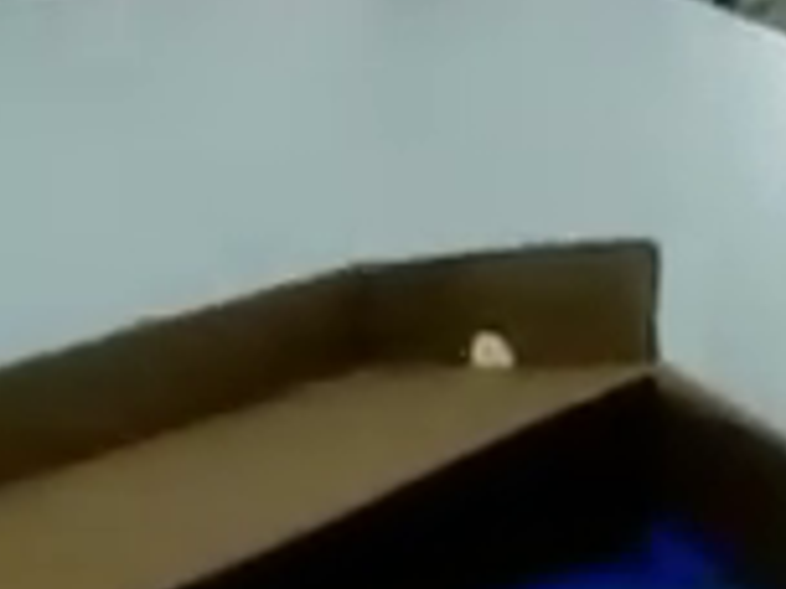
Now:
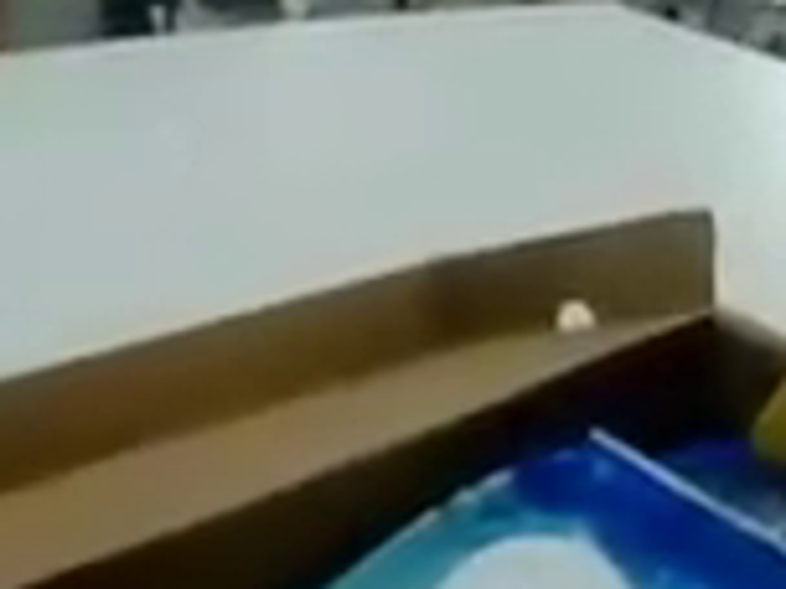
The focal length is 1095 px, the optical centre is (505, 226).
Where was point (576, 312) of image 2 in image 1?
[493, 348]
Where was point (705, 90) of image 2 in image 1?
[673, 54]
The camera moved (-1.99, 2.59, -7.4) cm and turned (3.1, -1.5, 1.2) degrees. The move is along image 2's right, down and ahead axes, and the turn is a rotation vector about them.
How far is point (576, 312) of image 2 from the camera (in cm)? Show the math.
Match in image 1: (493, 348)
Lens distortion: small
Corrected for the turn = (493, 348) rotated by (-3.1, 1.5, -1.2) degrees = (525, 408)
Parallax in y = 408 − 312 = 96 px
Pixels from centre = 408 − 226 = 182 px
Depth = (focal length × move down − pixels from centre × move ahead) ÷ parallax = (1095 × 2.59 − 182 × (-7.4)) ÷ 96 = (2836.05 − (-1346.8)) ÷ 96 = 4182.85 ÷ 96 = 43.6 cm
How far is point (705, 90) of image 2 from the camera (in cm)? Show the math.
Match in image 1: (673, 54)
Lens distortion: small
Corrected for the turn = (673, 54) rotated by (-3.1, 1.5, -1.2) degrees = (698, 110)
Parallax in y = 110 − 90 = 20 px
Pixels from centre = 110 − 226 = -116 px
Depth = (focal length × move down − pixels from centre × move ahead) ÷ parallax = (1095 × 2.59 − (-116) × (-7.4)) ÷ 20 = (2836.05 − 858.4) ÷ 20 = 1977.65 ÷ 20 = 98.9 cm
